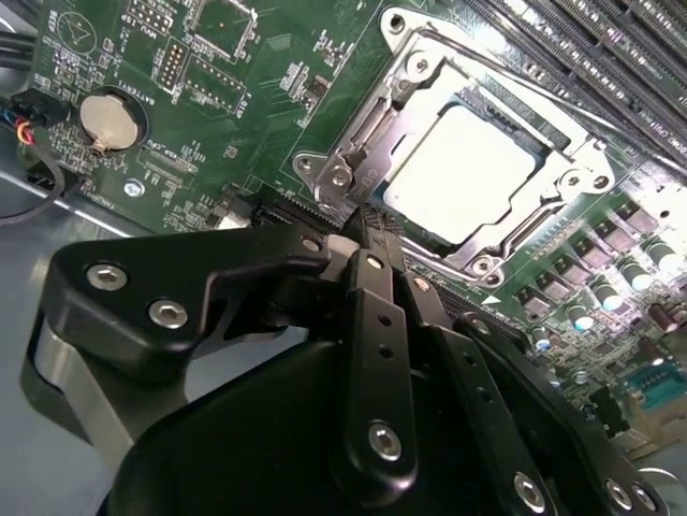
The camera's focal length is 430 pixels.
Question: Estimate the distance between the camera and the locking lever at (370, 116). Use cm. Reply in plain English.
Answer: The camera sees the locking lever at (370, 116) at a depth of 14.1 cm.

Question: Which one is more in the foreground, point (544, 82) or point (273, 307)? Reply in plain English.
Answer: Of point (544, 82) and point (273, 307), the one in front from the camera's view is point (273, 307).

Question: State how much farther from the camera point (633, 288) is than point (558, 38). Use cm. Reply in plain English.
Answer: Point (633, 288) is farther from the camera than point (558, 38) by 4.4 cm.

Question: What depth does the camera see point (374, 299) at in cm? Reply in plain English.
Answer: Point (374, 299) lies at roughly 9.8 cm from the camera.

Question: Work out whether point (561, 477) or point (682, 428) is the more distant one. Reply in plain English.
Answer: Measured from the camera, the farther of point (561, 477) and point (682, 428) is point (682, 428).

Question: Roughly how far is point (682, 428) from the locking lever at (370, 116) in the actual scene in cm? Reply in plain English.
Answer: distance from point (682, 428) to the locking lever at (370, 116) is roughly 20.3 cm

